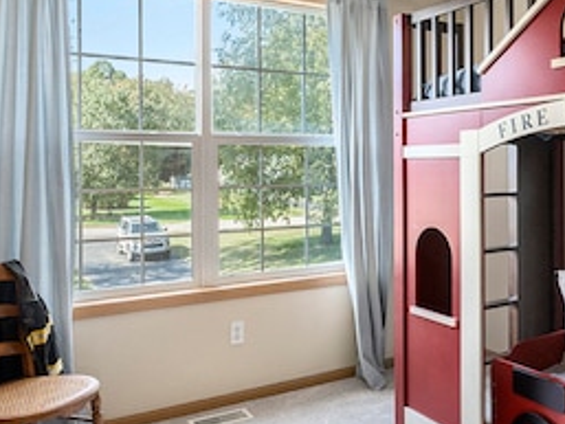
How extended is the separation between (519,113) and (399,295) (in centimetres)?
113

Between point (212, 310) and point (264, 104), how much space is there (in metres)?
1.20

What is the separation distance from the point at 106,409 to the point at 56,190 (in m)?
1.11

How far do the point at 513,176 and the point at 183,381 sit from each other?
2.14 m

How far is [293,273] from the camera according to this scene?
365 cm

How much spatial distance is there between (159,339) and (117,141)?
3.40 ft

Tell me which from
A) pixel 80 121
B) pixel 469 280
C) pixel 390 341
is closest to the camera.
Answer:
pixel 469 280

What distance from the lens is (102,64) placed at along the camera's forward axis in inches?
124

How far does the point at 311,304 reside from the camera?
11.9 ft

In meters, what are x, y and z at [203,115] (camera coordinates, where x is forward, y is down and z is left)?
(3.37, -0.54, 0.41)

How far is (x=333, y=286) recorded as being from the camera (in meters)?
3.68

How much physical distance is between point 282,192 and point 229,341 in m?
0.89

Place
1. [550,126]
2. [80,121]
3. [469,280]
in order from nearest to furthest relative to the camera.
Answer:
[550,126] < [469,280] < [80,121]

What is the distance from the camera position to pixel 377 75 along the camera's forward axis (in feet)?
11.7

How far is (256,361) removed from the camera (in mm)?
3512

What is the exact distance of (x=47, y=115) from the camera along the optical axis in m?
2.85

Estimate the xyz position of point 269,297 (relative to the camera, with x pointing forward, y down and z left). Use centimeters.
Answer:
(352, 48, 5)

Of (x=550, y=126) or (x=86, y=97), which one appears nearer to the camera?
(x=550, y=126)

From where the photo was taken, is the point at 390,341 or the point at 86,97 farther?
the point at 390,341

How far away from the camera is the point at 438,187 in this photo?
2.64m

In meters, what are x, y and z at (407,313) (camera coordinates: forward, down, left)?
(2.89, 0.48, -0.62)

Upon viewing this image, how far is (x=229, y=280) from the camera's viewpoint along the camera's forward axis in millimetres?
3499
